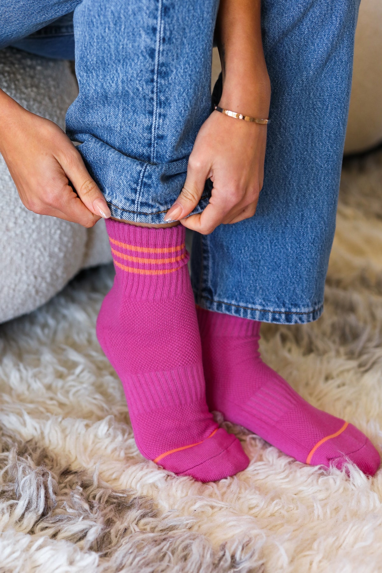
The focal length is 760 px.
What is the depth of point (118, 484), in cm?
80.6
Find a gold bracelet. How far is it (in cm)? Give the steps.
Location: (240, 116)
Endpoints: (213, 108), (270, 123)
Apparent size = sqrt((270 - 213)^2 + (123 - 108)^2) = 59 px
Real size ≈ 5.6 cm
Distance from the camera = focal length * real size / apparent size = 760 * 5.6 / 59 = 72.1 cm
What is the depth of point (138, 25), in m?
0.679
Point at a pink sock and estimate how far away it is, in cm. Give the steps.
Location: (163, 355)
Endpoints: (129, 224), (197, 479)
Apparent size = sqrt((197 - 129)^2 + (479 - 224)^2) = 264 px
Real size ≈ 29.1 cm
Distance from the camera = focal length * real size / apparent size = 760 * 29.1 / 264 = 83.8 cm
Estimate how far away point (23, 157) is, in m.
0.749
